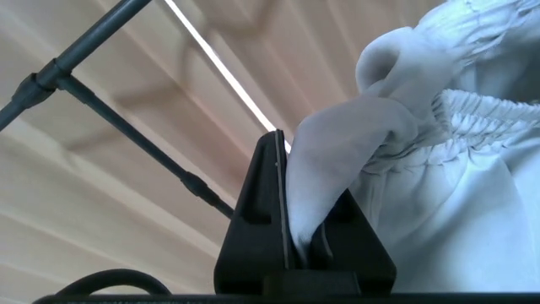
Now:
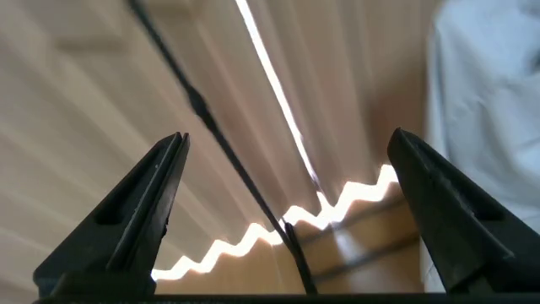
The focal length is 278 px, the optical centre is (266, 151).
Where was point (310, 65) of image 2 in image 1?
[305, 109]
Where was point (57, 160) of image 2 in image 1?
[83, 237]
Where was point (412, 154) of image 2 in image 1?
on the gripper
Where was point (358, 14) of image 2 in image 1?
[343, 52]
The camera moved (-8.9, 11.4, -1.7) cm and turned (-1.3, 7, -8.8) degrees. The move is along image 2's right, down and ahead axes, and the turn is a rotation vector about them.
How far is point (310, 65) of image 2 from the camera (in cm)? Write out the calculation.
In image 1: (305, 109)
Lens distortion: small
Without the rotation = (305, 109) rotated by (1.3, -7, 8.8) degrees = (277, 107)
Parallax in y = 107 - 65 = 42 px
Pixels from centre = 107 - 151 = -44 px
Depth = (focal length * move down - pixels from centre * move ahead) / parallax = (278 * 11.4 - (-44) * (-1.7)) / 42 = (3169.2 - 74.8) / 42 = 3094.4 / 42 = 73.7 cm
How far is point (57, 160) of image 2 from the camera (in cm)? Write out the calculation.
In image 1: (83, 237)
Lens distortion: small
Without the rotation = (83, 237) rotated by (1.3, -7, 8.8) degrees = (19, 204)
Parallax in y = 204 - 160 = 44 px
Pixels from centre = 204 - 151 = 53 px
Depth = (focal length * move down - pixels from centre * move ahead) / parallax = (278 * 11.4 - 53 * (-1.7)) / 44 = (3169.2 - (-90.1)) / 44 = 3259.3 / 44 = 74.1 cm
